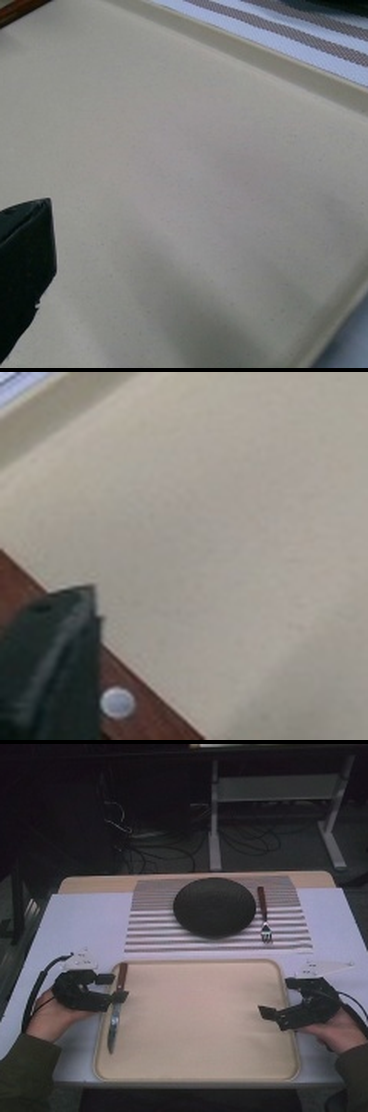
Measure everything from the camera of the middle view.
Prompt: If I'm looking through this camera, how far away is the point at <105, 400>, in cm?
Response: 18.8 centimeters

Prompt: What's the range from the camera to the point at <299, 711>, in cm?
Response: 14.7 centimeters

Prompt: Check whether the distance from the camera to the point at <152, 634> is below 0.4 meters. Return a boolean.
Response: True

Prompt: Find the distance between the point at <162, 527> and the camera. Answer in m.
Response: 0.170 meters

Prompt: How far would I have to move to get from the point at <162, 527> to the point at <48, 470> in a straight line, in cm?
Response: 3.1 centimeters

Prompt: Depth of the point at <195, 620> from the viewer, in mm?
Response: 157 millimeters

